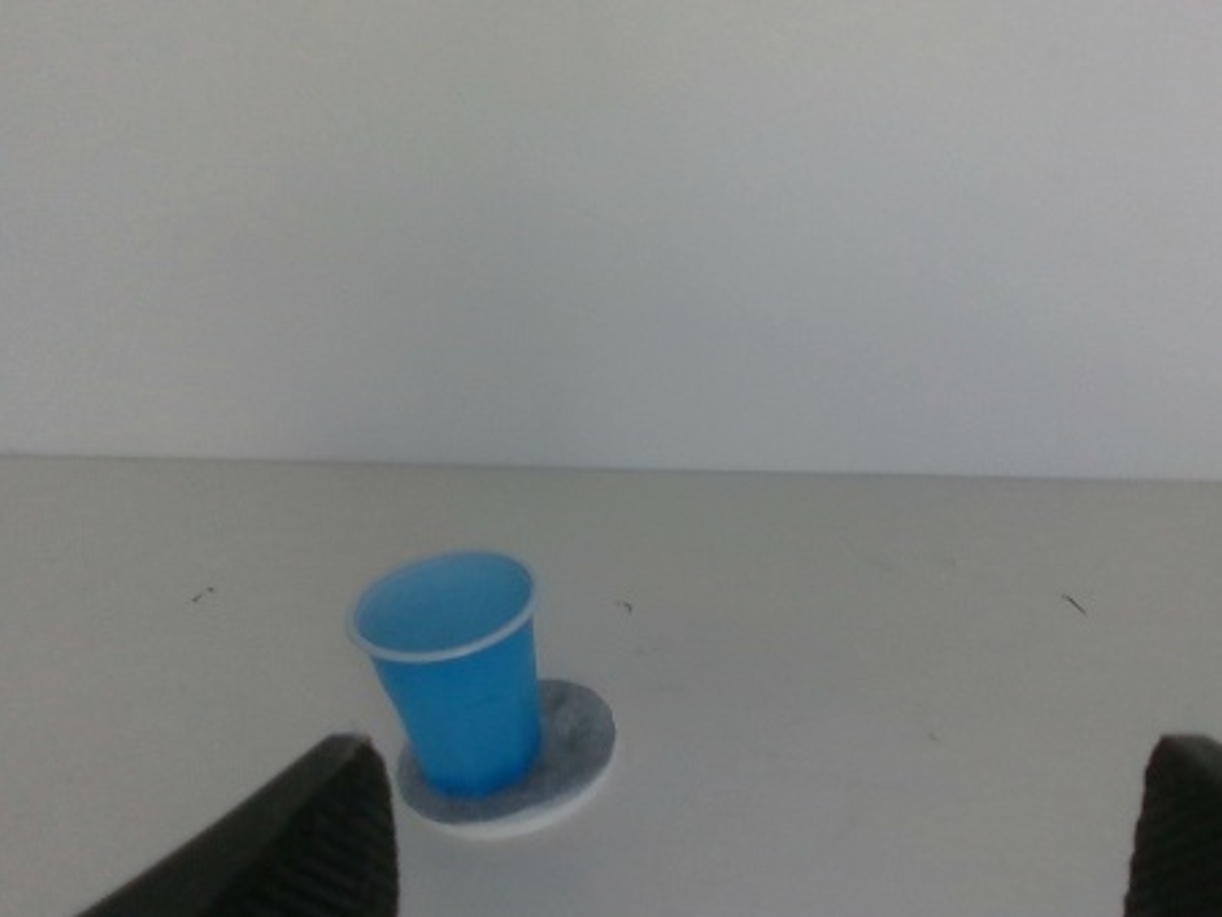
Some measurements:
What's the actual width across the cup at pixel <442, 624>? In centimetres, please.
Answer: 5.5 cm
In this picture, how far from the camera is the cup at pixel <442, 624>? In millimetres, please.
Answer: 488 mm
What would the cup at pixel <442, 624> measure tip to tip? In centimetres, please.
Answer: 9.1 cm
